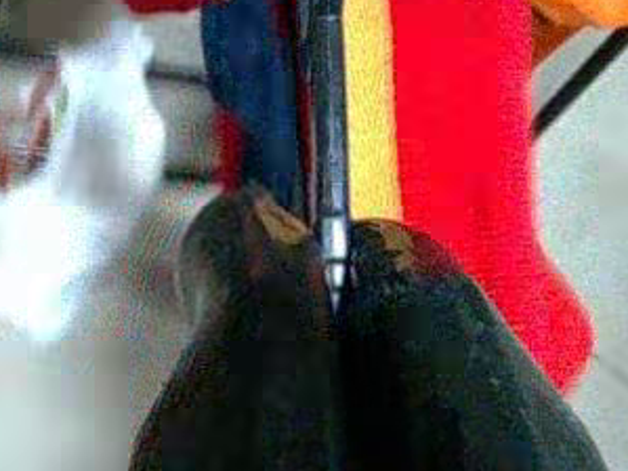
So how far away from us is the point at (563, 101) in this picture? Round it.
Roughly 90 cm
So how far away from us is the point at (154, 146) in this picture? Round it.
Roughly 87 cm
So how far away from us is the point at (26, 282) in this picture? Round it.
Roughly 79 cm
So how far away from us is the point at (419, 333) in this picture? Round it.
Roughly 7 cm
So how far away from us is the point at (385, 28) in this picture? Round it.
Roughly 14 cm
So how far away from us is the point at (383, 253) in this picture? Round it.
Roughly 9 cm
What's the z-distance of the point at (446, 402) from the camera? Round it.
Roughly 7 cm
